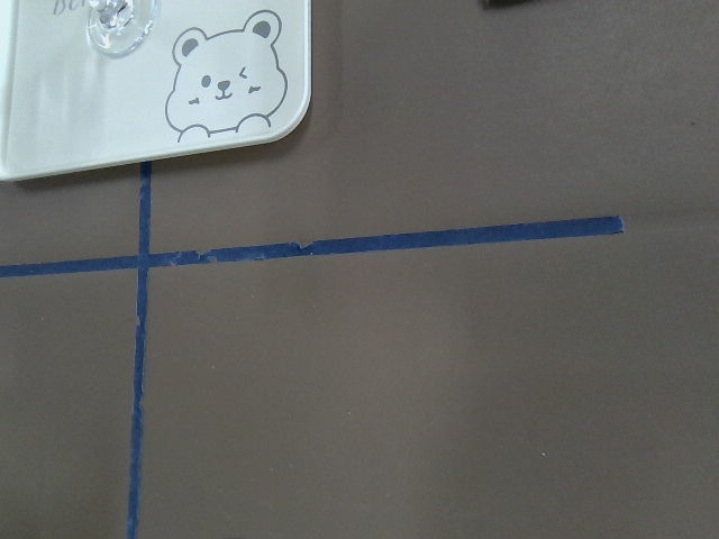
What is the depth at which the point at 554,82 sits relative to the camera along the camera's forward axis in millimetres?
307

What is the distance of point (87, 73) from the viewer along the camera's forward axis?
43.0 cm

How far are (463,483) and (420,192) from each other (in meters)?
0.17

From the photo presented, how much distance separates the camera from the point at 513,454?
291 mm

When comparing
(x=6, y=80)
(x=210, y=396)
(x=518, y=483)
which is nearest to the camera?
(x=518, y=483)

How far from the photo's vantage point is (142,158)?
389 mm

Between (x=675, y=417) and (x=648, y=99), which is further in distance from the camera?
(x=648, y=99)

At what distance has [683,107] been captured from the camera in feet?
0.93

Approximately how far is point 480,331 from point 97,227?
1.003 feet

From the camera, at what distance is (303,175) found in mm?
355

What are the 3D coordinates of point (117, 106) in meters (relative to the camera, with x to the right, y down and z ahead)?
(-0.195, -0.129, 0.415)

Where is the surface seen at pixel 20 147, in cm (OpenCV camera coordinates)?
(-29.3, -10.4, 44.6)

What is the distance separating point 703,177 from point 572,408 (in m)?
0.14

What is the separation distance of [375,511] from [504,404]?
0.10 metres

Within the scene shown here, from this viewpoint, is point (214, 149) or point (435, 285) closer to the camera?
point (435, 285)

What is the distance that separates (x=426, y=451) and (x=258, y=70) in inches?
11.14

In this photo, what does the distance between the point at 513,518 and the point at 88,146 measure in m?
0.41

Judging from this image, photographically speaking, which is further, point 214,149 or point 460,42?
point 214,149

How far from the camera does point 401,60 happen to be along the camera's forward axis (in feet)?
1.12

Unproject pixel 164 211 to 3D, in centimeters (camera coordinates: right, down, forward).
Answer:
(-14.7, -4.2, 39.0)

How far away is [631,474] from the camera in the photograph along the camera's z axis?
0.890 ft

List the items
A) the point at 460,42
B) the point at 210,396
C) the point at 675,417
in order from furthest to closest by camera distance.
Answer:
1. the point at 210,396
2. the point at 460,42
3. the point at 675,417

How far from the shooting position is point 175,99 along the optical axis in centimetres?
39.6
